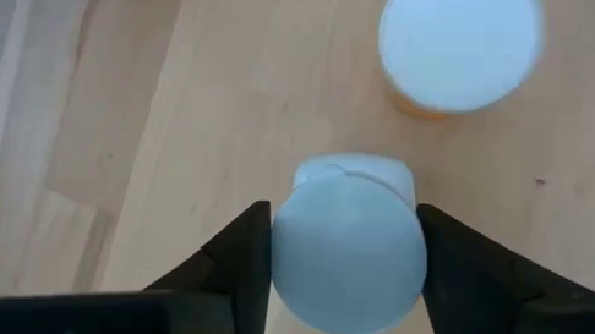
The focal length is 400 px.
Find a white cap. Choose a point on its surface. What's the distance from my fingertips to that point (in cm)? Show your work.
Where the fingertips would meet: at (347, 230), depth ≈ 11.0 cm
White cap: at (460, 29), depth ≈ 11.3 cm
Forward = object depth - fingertip depth = 11.3 - 11.0 = 0.3 cm
Right of the fingertips ≈ 3.3 cm
Down from the fingertips ≈ -5.7 cm
Straight-line distance = √(forward² + right² + down²) = √(0.3² + 3.3² + (-5.7)²) = 6.6 cm
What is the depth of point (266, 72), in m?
0.189
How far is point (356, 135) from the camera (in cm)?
18.2
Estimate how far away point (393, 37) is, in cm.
11.6
